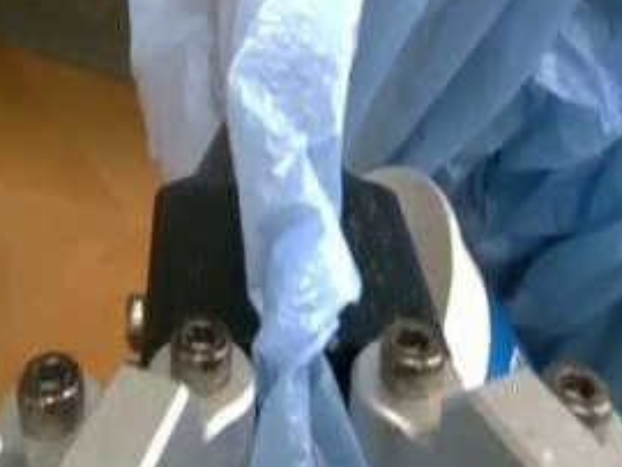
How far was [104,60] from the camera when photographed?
3.621ft

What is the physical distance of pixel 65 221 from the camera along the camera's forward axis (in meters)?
0.98

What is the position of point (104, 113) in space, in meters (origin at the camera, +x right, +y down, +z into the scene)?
(-0.312, -0.136, 1.094)

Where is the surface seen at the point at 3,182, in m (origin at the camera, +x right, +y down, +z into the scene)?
(-0.416, -0.050, 0.963)

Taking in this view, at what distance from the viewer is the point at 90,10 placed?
1044 mm

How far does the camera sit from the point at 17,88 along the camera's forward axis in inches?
40.83

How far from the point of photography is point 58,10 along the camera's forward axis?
103.5 cm

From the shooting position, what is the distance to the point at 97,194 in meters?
1.03

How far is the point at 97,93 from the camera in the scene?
1104 mm

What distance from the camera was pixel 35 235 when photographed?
95.3 centimetres
